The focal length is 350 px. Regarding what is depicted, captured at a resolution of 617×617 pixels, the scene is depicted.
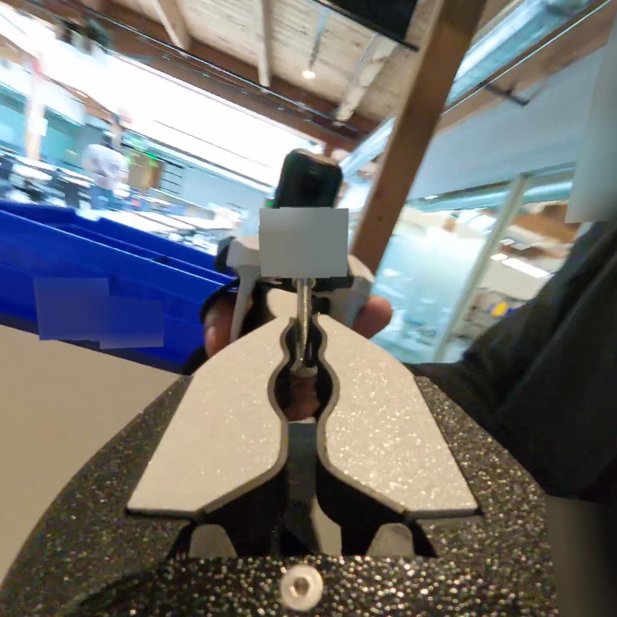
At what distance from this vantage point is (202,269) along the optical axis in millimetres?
555

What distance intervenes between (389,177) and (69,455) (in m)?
1.840

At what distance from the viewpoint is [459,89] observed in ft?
8.798

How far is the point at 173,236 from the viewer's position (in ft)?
15.719

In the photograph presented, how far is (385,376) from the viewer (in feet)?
0.313

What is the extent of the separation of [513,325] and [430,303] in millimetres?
3554

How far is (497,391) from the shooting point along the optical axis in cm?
37.5

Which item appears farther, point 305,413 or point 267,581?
point 305,413

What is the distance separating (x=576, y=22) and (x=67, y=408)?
3.792 m

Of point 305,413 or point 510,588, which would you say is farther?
point 305,413

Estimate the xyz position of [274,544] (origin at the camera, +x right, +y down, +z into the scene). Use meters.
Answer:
(-0.021, 0.145, 0.198)

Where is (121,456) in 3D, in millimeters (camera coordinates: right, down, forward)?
(-39, 31, 69)

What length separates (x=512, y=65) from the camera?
3508 millimetres

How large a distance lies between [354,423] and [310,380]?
0.494 ft

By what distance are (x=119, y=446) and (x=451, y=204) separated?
4759 mm

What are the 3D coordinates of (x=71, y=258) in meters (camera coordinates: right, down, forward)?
(-0.233, -0.046, 0.351)

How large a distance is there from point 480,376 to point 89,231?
568mm

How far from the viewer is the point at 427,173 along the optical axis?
4.928 m

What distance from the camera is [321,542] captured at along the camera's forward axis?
0.693 ft

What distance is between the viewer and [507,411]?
34.7cm
